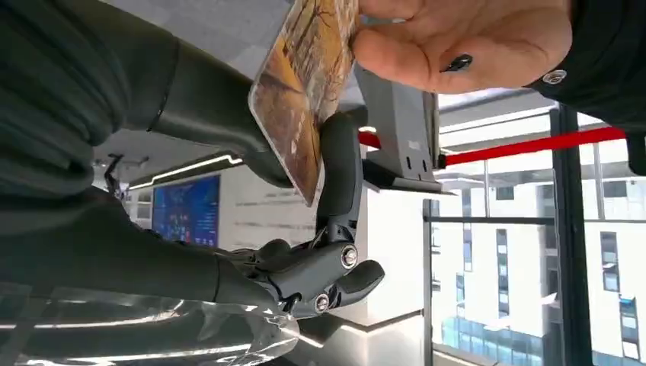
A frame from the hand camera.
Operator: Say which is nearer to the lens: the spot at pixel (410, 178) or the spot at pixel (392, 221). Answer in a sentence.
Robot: In this photo, of the spot at pixel (410, 178) and the spot at pixel (392, 221), the one closer to the camera is the spot at pixel (410, 178).
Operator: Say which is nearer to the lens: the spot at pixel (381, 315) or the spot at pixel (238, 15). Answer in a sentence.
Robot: In this photo, of the spot at pixel (381, 315) and the spot at pixel (238, 15), the one closer to the camera is the spot at pixel (238, 15).
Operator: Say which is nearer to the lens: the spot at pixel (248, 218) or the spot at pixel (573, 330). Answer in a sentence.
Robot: In this photo, of the spot at pixel (248, 218) and the spot at pixel (573, 330), the one closer to the camera is the spot at pixel (573, 330).
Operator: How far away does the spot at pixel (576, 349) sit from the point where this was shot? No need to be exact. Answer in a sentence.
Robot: The scene depth at the spot at pixel (576, 349) is 2.7 m.
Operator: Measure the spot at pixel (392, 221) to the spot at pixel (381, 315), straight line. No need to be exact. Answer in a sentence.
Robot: Taking depth into account, the spot at pixel (392, 221) and the spot at pixel (381, 315) are 1.0 m apart.
